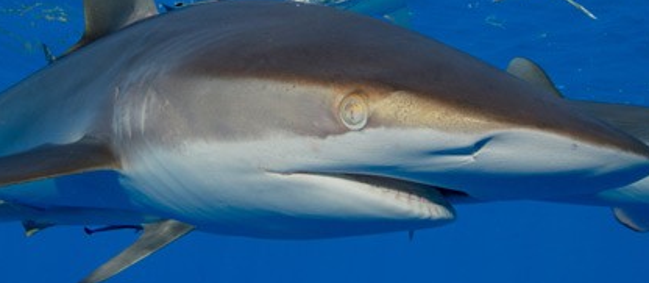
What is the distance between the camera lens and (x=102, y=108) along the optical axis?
2526 millimetres

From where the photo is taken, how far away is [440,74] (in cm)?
191

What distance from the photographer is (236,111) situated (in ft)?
6.59

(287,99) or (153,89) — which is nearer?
(287,99)

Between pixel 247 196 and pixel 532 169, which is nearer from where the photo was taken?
pixel 532 169

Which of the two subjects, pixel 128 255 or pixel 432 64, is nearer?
pixel 432 64

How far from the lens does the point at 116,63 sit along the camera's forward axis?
2729mm

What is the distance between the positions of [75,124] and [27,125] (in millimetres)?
446

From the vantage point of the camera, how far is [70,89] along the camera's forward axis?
2.83 m

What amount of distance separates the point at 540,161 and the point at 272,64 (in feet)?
2.59

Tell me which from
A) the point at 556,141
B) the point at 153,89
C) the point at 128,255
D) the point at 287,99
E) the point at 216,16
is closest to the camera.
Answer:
the point at 556,141

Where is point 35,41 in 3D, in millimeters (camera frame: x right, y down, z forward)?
(-9834, -3387, 23521)

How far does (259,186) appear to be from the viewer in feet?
6.78

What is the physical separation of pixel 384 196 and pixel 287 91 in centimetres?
38

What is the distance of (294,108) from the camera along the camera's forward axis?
191 cm

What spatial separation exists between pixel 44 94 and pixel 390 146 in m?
1.83

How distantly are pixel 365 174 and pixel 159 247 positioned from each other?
168 cm

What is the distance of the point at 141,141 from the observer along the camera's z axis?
2298 mm

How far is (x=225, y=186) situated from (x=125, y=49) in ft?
3.27

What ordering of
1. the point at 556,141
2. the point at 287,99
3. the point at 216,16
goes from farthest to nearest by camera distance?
the point at 216,16 → the point at 287,99 → the point at 556,141

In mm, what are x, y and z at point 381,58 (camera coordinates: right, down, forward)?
(158, -235, 2044)

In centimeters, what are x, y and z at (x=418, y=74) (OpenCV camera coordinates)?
(24, -18, 189)

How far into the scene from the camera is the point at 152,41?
108 inches
